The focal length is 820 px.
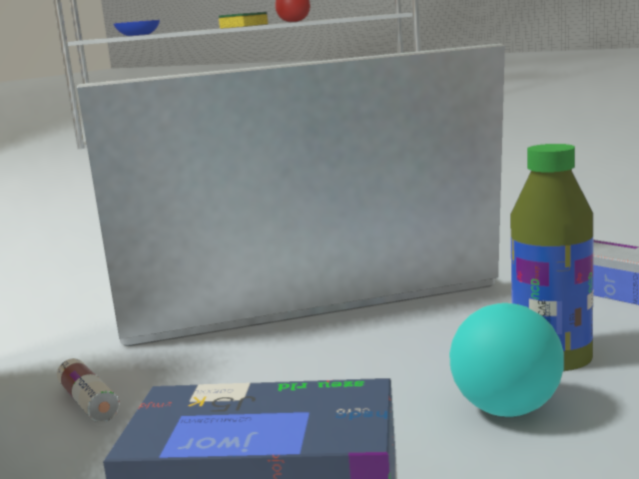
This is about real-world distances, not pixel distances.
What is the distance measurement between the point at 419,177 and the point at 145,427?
0.364m

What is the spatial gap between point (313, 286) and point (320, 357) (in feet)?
0.283

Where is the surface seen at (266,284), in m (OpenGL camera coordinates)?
(-0.043, -0.036, -0.655)

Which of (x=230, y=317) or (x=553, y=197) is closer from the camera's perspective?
(x=553, y=197)

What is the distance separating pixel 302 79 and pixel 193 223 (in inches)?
5.34

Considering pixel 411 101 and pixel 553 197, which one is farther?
pixel 411 101

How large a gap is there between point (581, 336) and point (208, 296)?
0.929 ft

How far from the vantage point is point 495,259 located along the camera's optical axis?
69.9 centimetres

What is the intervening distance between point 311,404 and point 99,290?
0.480 m

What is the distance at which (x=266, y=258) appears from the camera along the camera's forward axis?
0.647 metres

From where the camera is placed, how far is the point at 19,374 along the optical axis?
61.0 cm

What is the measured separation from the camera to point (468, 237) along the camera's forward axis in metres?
0.685

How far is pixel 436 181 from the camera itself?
65.9cm

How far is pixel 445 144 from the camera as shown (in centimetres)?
65.0

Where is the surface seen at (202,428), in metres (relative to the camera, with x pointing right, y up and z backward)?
(-0.050, -0.081, -0.348)

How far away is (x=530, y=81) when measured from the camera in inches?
94.01

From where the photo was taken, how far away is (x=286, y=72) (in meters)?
0.598

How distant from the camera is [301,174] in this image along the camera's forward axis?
0.629 meters

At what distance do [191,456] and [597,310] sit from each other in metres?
0.411

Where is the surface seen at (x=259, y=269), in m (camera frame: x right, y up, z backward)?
(-0.048, -0.024, -0.648)
